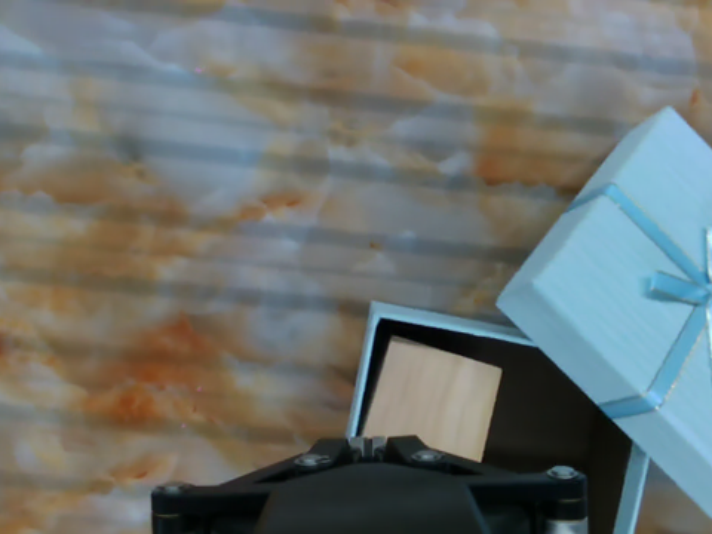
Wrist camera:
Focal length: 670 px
What depth does the camera see the surface at (476, 45) at? (in inches) Answer in a sentence.
The camera is separated from the surface at (476, 45) by 15.2 inches.
Depth to the surface at (371, 64), please. (in inches) Answer in a sentence.
Seen from the camera, the surface at (371, 64) lies at a depth of 15.2 inches.
Let me know the depth of the surface at (18, 43). (in inches) Answer in a sentence.
Seen from the camera, the surface at (18, 43) lies at a depth of 15.1 inches.
Find the depth of the surface at (641, 138). (in inches) Answer in a sentence.
The z-distance from the camera to the surface at (641, 138) is 13.7 inches.
Please verify whether the lens is less than 10 inches from the surface at (643, 120).
No.
Estimate the distance from the camera to the surface at (506, 427). (in inches) Answer in a sentence.
From the look of it, the surface at (506, 427) is 15.4 inches from the camera.
What is the true 3D distance from the surface at (371, 64) to the surface at (18, 43)? (in inches) Answer in a sentence.
The segment joining the surface at (371, 64) and the surface at (18, 43) has a length of 7.8 inches.
Tell me the distance from the viewpoint to the surface at (549, 384). (in inches) Answer in a sentence.
The surface at (549, 384) sits 15.4 inches from the camera.
